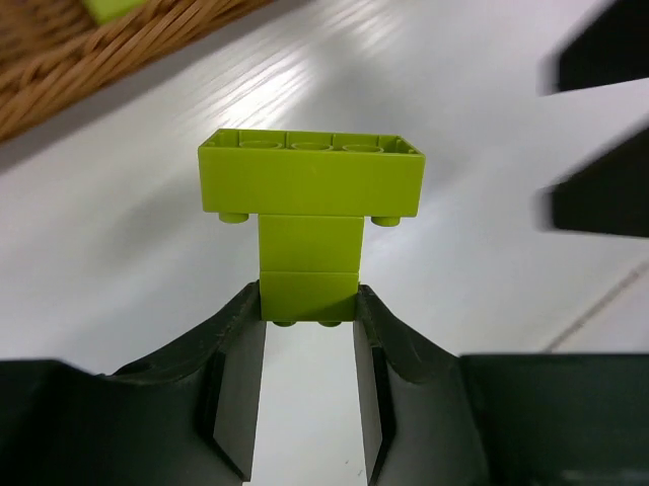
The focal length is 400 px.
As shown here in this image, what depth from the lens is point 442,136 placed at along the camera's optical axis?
0.879 feet

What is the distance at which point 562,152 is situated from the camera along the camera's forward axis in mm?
297

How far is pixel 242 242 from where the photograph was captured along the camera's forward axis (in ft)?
0.809

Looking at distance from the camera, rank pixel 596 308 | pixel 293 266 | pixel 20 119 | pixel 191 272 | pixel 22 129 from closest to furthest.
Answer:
pixel 293 266
pixel 20 119
pixel 22 129
pixel 191 272
pixel 596 308

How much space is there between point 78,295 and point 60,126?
0.094 m

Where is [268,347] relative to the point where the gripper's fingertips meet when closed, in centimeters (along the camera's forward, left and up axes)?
(11.8, 3.4, -5.2)

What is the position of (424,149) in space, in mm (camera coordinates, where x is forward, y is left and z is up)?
(266, -65, 63)

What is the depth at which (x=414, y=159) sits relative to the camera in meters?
0.112

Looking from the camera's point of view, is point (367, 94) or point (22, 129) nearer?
point (22, 129)

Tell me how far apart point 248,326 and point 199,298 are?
147mm

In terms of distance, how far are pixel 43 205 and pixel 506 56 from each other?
0.300 metres

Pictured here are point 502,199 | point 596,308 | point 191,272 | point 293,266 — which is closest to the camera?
point 293,266

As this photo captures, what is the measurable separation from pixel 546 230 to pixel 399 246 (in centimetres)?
12.6

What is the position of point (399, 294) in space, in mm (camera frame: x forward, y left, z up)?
(285, -51, -36)

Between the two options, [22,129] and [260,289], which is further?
[22,129]

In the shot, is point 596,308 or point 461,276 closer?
point 461,276

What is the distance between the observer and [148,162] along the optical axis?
0.728 ft

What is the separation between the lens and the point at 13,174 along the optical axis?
20.5 cm

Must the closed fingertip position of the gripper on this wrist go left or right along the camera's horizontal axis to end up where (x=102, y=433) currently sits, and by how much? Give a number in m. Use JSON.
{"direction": "left", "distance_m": 0.020}

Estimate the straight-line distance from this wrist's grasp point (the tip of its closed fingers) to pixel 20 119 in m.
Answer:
0.131

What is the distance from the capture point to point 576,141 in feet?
0.979

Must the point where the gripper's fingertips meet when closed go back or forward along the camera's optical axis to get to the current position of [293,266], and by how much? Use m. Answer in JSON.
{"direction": "back", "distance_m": 0.024}

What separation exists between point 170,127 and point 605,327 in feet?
1.260

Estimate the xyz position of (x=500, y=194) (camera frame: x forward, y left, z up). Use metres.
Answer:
(0.290, -0.126, 0.036)

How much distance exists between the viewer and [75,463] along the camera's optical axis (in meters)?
0.042

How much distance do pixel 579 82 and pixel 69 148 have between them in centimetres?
24.1

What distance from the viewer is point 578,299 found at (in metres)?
0.334
